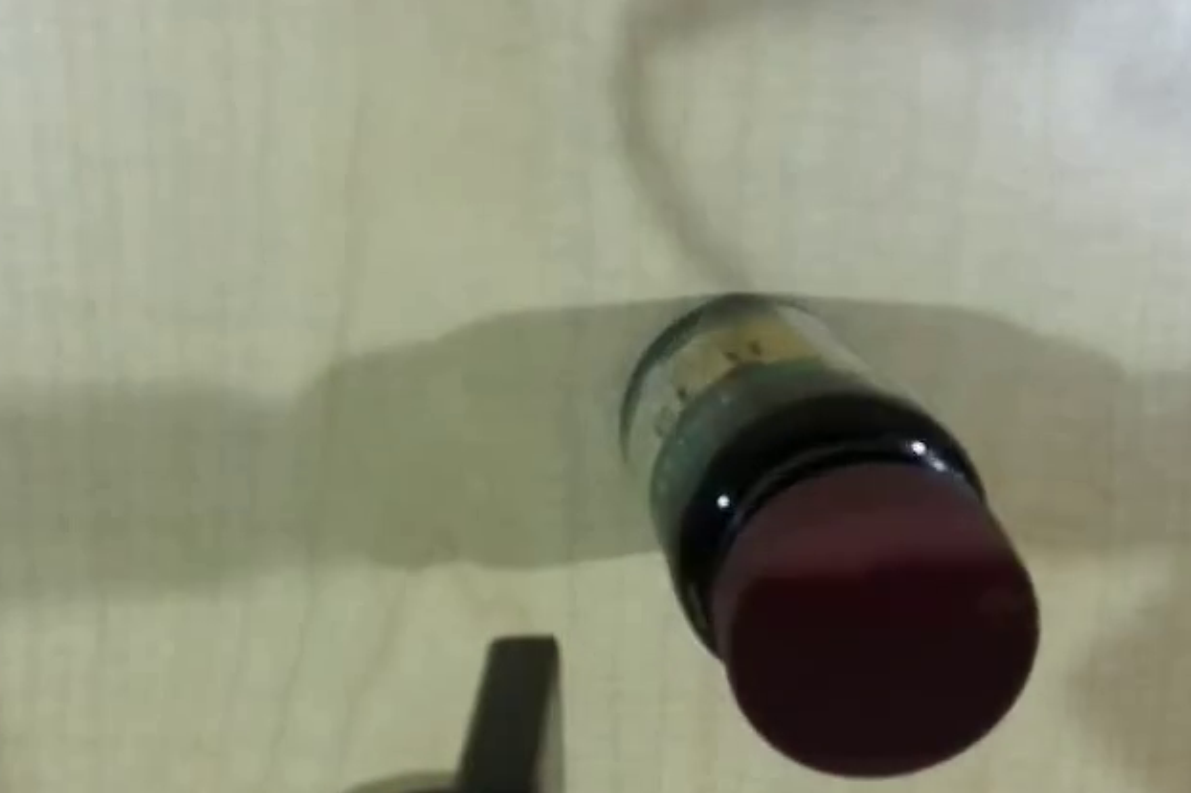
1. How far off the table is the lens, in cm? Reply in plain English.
It's 24.9 cm up.
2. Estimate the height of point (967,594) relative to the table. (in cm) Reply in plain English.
It's 9.5 cm up.
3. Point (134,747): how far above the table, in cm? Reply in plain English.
It's 0.0 cm up.
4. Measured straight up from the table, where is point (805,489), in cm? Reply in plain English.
It's 8.5 cm up.
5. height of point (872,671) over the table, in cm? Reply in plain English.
It's 9.5 cm up.
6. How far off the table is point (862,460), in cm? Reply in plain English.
It's 8.1 cm up.
